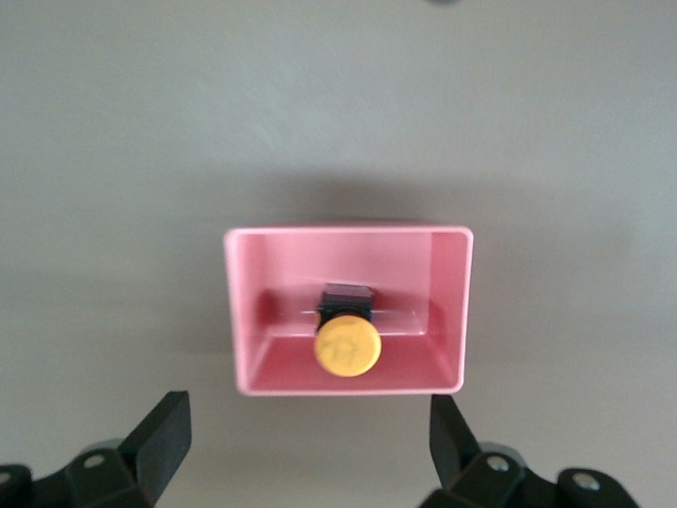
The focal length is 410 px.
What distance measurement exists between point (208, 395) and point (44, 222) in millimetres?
180

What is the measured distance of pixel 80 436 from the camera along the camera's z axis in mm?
341

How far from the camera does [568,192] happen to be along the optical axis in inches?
11.79

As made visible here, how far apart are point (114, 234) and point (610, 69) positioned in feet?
1.220

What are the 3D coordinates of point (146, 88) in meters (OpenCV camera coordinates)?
(-0.133, -0.114, 0.277)

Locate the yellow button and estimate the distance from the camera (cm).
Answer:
(346, 345), 23.9 cm

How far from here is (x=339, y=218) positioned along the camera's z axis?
11.86 inches

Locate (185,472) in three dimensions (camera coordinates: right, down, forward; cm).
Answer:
(-13.5, 18.8, 35.2)

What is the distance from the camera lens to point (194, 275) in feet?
1.017

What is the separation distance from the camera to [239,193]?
0.970 feet

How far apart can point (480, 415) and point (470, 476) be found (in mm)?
270

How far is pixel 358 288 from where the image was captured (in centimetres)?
30.6

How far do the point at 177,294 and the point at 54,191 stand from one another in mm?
114

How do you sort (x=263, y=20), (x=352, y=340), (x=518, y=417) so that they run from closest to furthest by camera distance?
1. (x=352, y=340)
2. (x=263, y=20)
3. (x=518, y=417)

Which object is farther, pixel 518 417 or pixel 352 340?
pixel 518 417

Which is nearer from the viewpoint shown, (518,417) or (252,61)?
(252,61)

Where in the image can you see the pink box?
(241, 319)

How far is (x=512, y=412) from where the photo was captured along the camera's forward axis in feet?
1.127

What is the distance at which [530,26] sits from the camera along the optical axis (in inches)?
10.72
